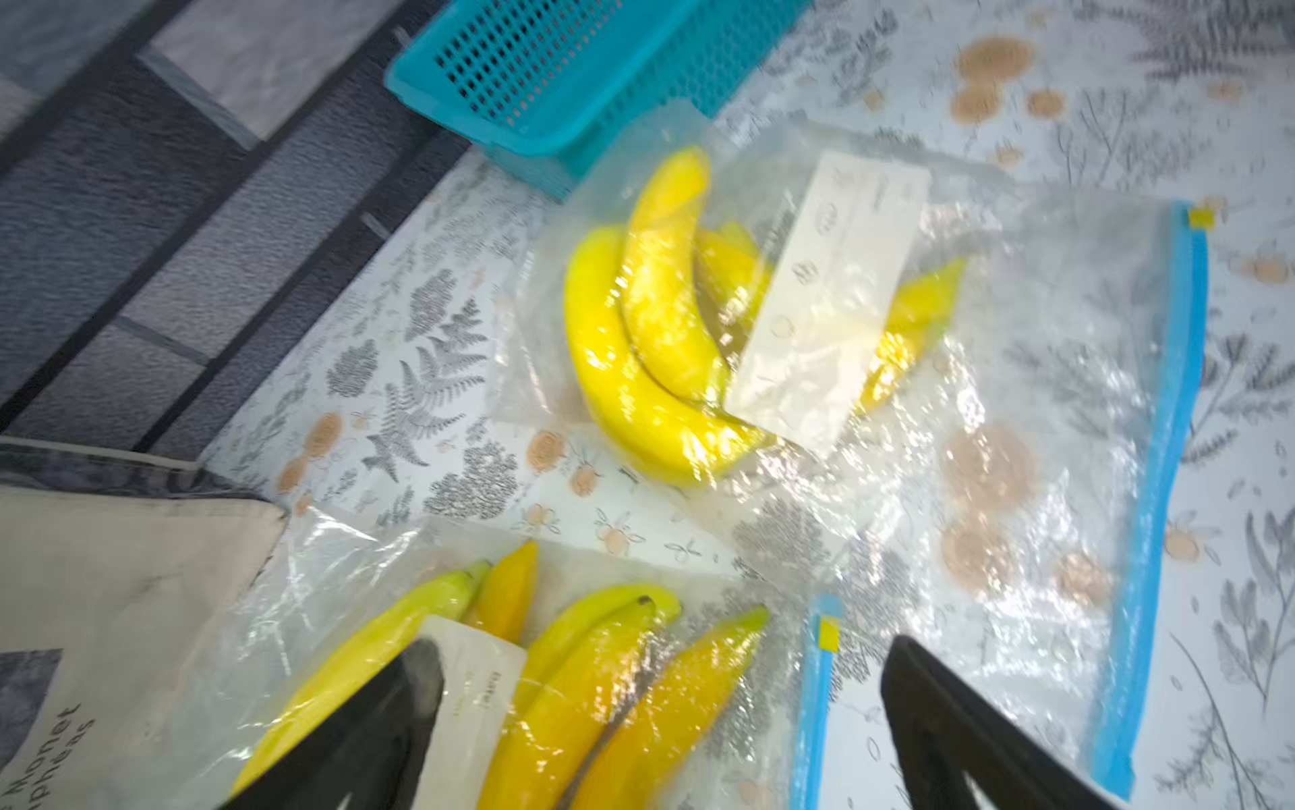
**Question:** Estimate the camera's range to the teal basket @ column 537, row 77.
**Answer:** 46.6 centimetres

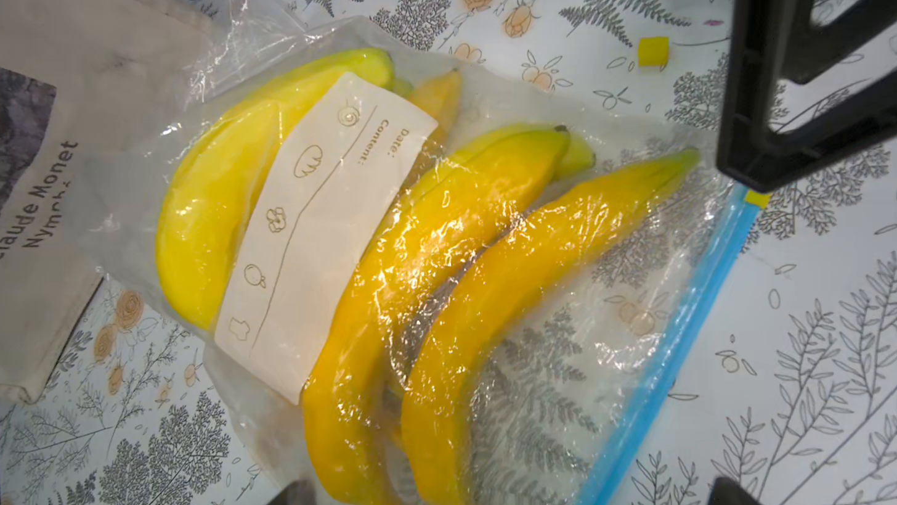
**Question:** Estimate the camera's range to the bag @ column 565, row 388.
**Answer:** 19.5 centimetres

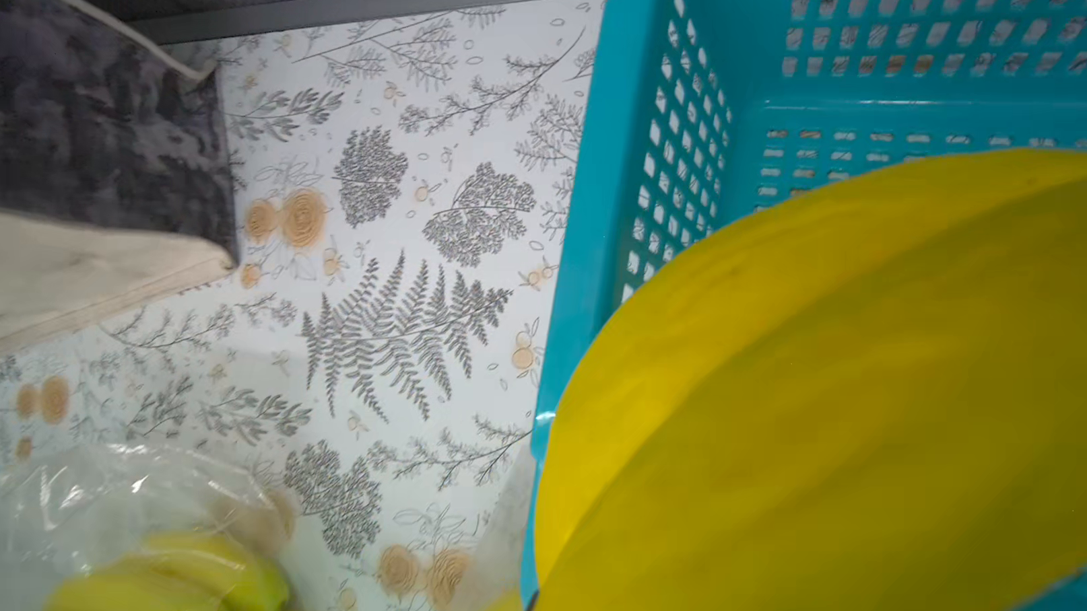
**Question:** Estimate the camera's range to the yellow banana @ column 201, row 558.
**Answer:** 26.4 centimetres

